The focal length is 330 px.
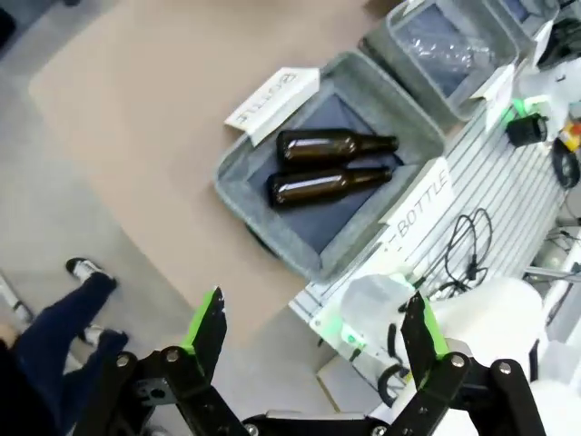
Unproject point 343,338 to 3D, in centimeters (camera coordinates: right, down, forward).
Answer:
(10.7, 23.3, 63.2)

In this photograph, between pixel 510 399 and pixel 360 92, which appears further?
pixel 360 92

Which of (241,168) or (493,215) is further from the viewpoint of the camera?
(493,215)

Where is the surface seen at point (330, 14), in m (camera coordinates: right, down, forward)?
(0.074, -0.383, 0.518)

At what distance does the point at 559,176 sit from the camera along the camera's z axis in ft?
2.653

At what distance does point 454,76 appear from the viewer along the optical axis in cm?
56.4

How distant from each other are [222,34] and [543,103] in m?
0.877

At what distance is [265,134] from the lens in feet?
1.476

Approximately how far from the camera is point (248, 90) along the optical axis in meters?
0.498

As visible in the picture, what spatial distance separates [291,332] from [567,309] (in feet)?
3.953

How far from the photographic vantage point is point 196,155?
48.7cm

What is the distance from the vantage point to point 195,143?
19.14 inches

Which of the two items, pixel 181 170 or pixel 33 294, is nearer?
pixel 181 170

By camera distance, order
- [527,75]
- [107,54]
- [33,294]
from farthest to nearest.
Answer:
[33,294] → [527,75] → [107,54]

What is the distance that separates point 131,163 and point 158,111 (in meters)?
0.094

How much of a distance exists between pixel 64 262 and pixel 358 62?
1469 mm

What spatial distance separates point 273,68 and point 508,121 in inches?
27.91

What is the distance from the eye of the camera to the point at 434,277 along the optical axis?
0.692 meters

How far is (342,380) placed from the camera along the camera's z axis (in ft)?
5.139

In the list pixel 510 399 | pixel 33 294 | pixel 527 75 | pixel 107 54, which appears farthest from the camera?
pixel 33 294

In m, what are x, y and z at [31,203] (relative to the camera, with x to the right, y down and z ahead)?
(-1.229, -0.094, 1.217)

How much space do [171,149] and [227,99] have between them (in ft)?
0.390

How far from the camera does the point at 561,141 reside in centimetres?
78.9
